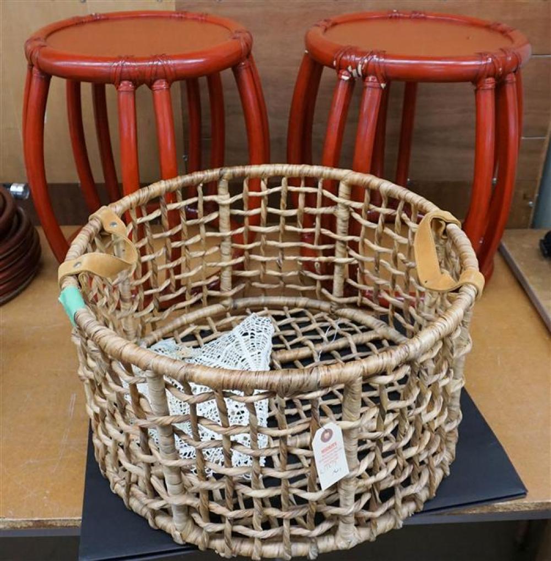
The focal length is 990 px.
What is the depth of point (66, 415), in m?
1.49
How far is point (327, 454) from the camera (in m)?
1.12
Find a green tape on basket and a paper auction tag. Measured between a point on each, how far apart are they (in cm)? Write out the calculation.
Green tape on basket: at (71, 302), depth ≈ 118.2 cm
Paper auction tag: at (329, 455), depth ≈ 112.7 cm
Difference in the image plane ≈ 35.0 cm
Depth difference = 118.2 − 112.7 = 5.5 cm
Straight-line distance = √(difference in the image plane² + depth difference²) = √(35.0² + 5.5²) = 35.4 cm
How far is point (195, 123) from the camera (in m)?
1.84
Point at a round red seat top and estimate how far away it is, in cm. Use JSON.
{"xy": [138, 44], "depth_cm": 155.0}
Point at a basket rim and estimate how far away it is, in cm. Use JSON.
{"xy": [287, 374], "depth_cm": 107.8}
